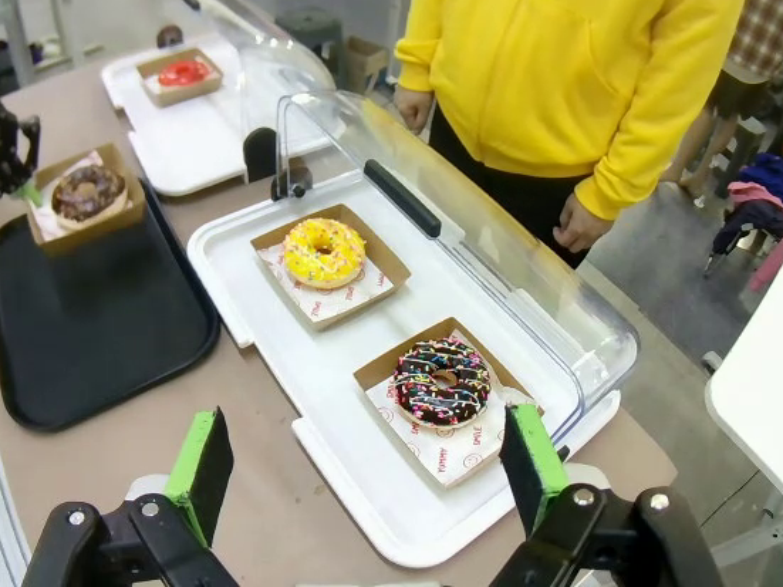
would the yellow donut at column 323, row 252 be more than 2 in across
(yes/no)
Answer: Yes.
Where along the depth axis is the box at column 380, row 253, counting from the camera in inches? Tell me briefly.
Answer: Depth: 23.6 in.
